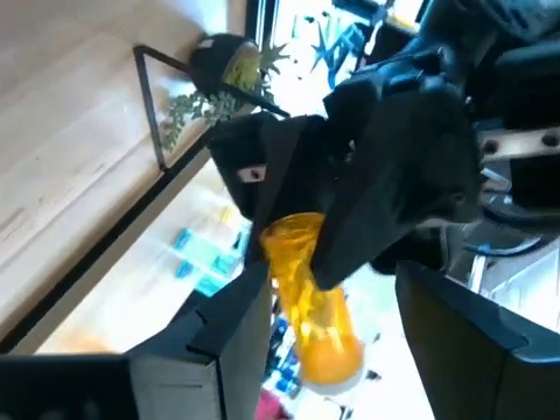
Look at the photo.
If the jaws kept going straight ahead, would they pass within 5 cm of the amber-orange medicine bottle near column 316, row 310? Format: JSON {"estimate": true}
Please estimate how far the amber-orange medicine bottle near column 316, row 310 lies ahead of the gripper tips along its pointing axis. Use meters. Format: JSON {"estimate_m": 0.016}
